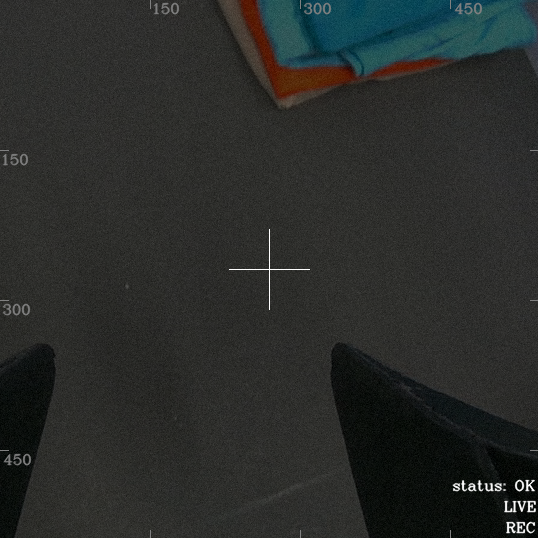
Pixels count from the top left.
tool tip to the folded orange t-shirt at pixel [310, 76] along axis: 216 millimetres
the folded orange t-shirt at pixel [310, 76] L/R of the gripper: right
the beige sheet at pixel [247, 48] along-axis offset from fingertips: 251 millimetres
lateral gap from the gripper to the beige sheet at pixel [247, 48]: 35 millimetres right
